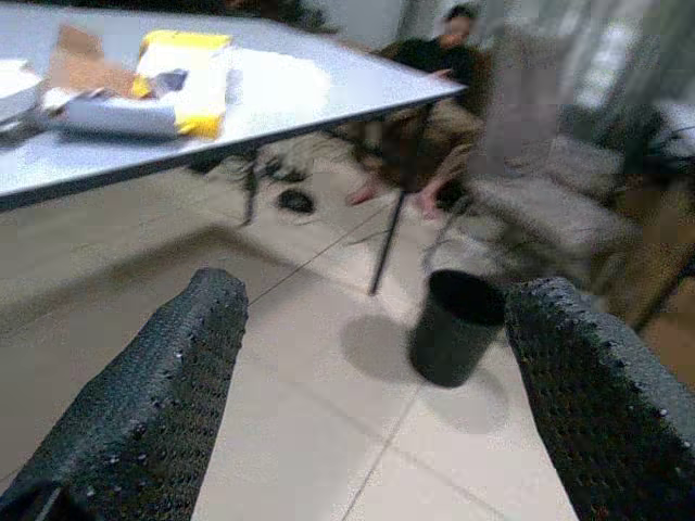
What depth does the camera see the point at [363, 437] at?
Around 95.6 centimeters

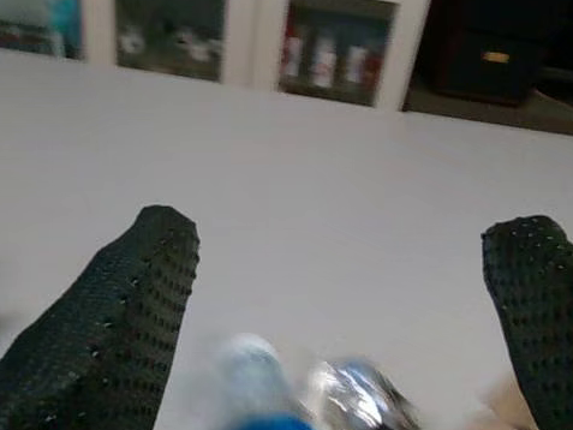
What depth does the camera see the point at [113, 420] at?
Around 6.6 centimeters

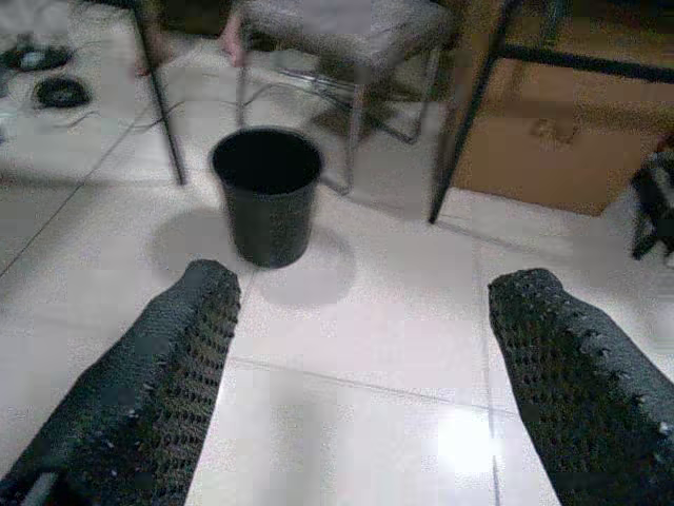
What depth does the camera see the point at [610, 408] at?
Around 6.1 centimeters

